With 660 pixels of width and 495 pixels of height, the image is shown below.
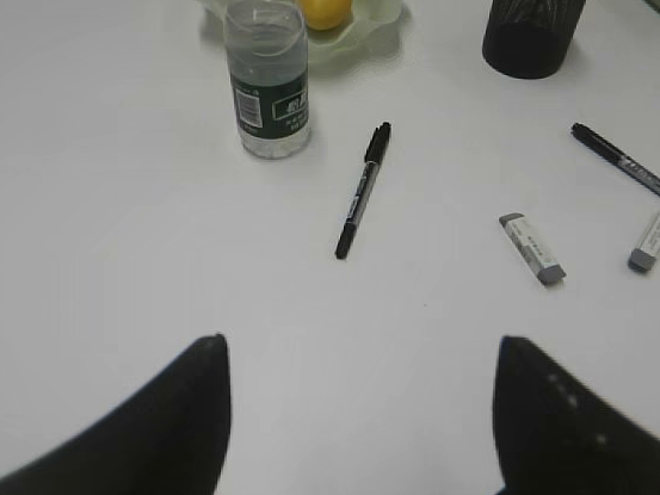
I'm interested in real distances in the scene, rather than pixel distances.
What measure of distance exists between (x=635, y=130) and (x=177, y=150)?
0.390 metres

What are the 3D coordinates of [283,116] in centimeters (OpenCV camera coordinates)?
(-3.5, -9.9, 44.1)

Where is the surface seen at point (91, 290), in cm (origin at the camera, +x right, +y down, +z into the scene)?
(-16.1, 2.9, 40.7)

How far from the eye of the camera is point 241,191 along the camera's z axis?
45.9 cm

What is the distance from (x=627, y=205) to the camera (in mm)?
451

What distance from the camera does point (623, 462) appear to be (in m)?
0.075

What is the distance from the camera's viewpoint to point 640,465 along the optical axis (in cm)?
7.4

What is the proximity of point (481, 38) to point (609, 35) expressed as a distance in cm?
13.1

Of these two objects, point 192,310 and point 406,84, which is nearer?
point 192,310

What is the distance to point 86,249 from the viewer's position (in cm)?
42.6

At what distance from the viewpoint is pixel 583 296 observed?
1.327 feet

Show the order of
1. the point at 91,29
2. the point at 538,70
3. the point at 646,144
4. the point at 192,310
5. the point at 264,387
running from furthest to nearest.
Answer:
the point at 91,29, the point at 538,70, the point at 646,144, the point at 192,310, the point at 264,387

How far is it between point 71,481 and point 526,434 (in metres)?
0.070

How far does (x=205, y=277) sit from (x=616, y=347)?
27.8 cm

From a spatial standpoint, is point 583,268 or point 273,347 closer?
point 273,347

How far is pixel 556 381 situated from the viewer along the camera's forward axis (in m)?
0.097

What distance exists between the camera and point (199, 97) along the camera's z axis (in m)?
0.522

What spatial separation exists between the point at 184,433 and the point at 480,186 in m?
0.401

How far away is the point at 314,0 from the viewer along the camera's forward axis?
0.545m

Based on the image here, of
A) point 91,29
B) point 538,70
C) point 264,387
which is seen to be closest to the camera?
point 264,387

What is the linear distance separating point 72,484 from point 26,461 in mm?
318

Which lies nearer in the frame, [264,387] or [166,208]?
[264,387]

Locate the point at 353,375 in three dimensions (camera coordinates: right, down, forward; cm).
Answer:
(1.5, 8.0, 37.1)
